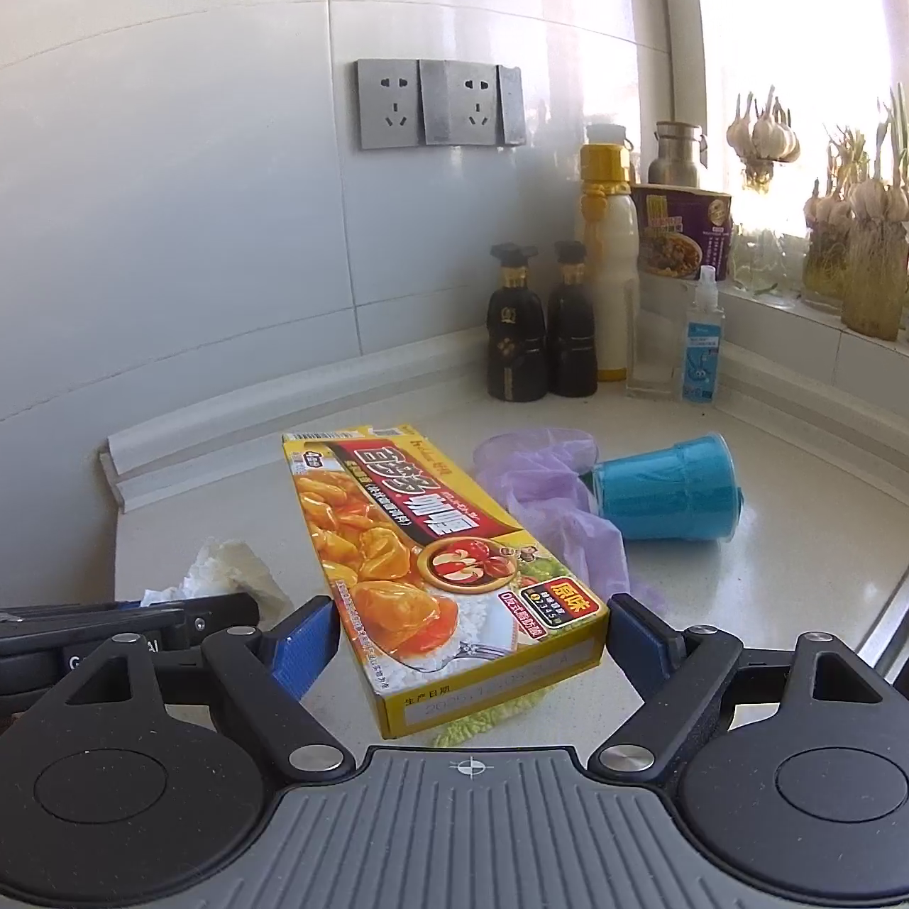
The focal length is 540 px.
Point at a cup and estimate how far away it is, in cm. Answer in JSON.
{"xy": [682, 490], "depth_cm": 29.1}
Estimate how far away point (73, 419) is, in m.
0.34
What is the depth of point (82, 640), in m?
0.12
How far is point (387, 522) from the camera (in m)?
0.14
